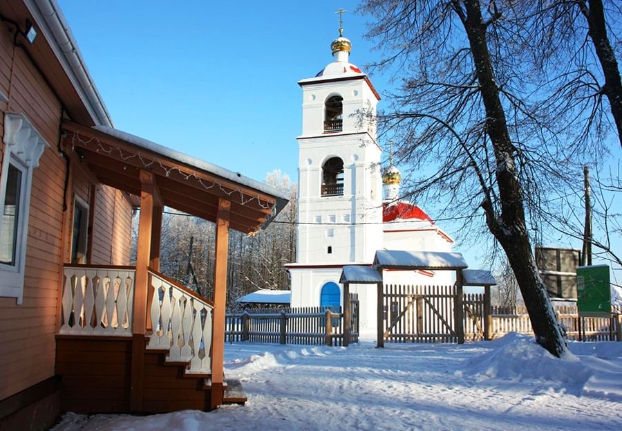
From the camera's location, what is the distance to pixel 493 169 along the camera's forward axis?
34.9 feet

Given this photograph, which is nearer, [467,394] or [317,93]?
[467,394]

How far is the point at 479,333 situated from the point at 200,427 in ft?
46.3

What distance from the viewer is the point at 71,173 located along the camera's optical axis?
7582 mm

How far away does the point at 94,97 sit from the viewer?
7.32m

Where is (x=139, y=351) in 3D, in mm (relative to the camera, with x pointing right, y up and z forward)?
(-2125, -1685, 7004)

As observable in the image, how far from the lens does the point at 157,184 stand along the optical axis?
27.0ft

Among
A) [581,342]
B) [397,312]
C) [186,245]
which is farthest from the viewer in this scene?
[186,245]

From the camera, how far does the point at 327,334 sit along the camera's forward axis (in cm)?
1859

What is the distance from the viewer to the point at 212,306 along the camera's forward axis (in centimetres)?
746

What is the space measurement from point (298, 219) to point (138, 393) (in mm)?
27590

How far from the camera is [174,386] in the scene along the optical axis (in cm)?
712

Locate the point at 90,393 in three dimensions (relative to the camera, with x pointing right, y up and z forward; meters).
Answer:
(-2.69, -2.16, 6.90)

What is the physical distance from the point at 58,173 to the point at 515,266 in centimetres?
818

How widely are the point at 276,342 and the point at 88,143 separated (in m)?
14.3

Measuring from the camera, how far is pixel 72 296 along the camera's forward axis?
283 inches

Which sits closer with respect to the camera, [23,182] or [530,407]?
[23,182]

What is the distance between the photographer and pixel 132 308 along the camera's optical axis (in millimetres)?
7234

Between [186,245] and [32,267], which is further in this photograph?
[186,245]

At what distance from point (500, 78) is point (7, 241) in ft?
32.2

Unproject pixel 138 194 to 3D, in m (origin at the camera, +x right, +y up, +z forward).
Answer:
(-2.92, 0.36, 9.59)

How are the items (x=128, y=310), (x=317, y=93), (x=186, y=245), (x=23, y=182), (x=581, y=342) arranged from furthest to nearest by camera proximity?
(x=186, y=245) > (x=317, y=93) > (x=581, y=342) > (x=128, y=310) > (x=23, y=182)

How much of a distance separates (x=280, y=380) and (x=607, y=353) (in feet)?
23.6
